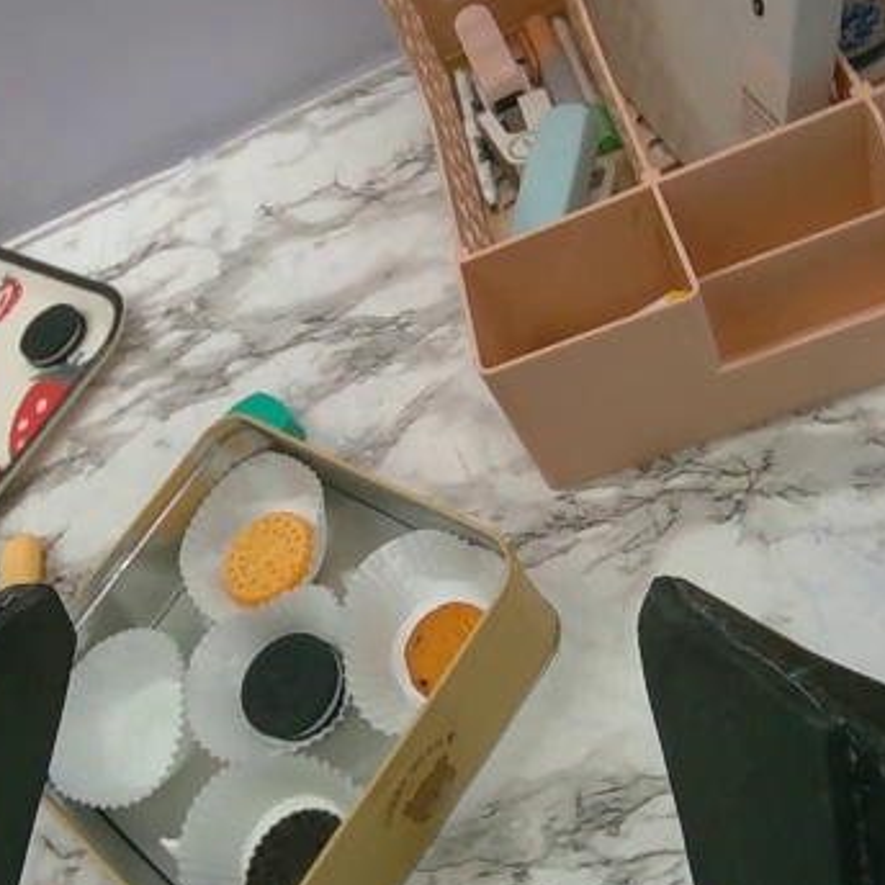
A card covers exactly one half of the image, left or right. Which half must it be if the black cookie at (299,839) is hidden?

left

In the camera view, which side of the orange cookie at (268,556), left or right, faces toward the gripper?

right

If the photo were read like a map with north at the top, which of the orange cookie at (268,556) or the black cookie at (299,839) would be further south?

the black cookie

